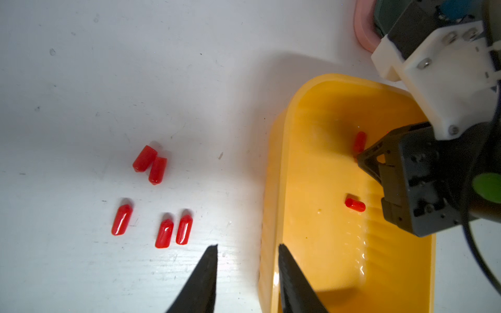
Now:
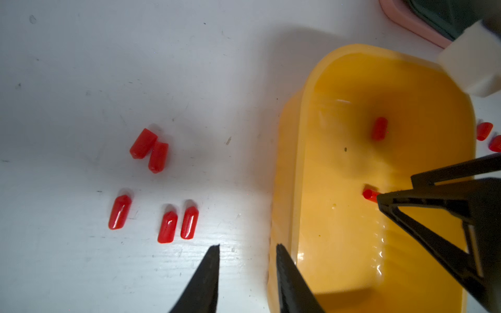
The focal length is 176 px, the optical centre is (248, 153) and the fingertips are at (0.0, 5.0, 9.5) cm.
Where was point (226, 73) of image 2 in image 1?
[219, 96]
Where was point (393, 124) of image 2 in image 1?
[372, 138]
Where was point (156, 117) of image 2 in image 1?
[157, 135]
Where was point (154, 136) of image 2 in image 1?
[154, 151]
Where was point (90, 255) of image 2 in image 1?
[93, 259]
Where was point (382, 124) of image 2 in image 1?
[362, 138]
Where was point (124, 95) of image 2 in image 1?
[129, 116]
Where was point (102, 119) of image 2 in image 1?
[109, 137]
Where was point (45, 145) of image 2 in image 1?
[57, 160]
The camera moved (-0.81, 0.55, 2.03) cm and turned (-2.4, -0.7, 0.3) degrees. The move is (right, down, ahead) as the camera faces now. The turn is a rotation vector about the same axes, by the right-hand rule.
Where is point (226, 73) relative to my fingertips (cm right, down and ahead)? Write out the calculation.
Same point in image 1: (219, 96)
Lens distortion: small
Without the rotation = (219, 96) rotated by (2.4, 0.7, -0.3) degrees = (220, 88)
Disparity in y = 88 - 73 = 15 px
Pixels from centre = 88 - 153 = -65 px
Depth = (focal length * move down - pixels from centre * move ahead) / disparity = (176 * 0.55 - (-65) * 2.03) / 15 = (96.8 - (-131.95)) / 15 = 228.75 / 15 = 15.2 cm
Right of the camera ~ -1.9 cm
Down from the camera ~ -6.6 cm
From the fingertips = (right, down, depth) - fingertips = (-1.9, -6.6, 15.2) - (0.0, 5.0, 9.5) = (-1.9, -11.6, 5.7) cm
Between the fingers? no
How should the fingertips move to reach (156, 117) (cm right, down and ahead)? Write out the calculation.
Same point in image 1: (157, 135)
Lens distortion: small, but non-square pixels can throw off triangulation
Estimated depth ~ 15.0 cm
Right of the camera ~ -7.8 cm
Down from the camera ~ -2.9 cm
From the fingertips = (right, down, depth) - fingertips = (-7.8, -2.9, 15.0) - (0.0, 5.0, 9.5) = (-7.8, -7.9, 5.5) cm
Between the fingers? no
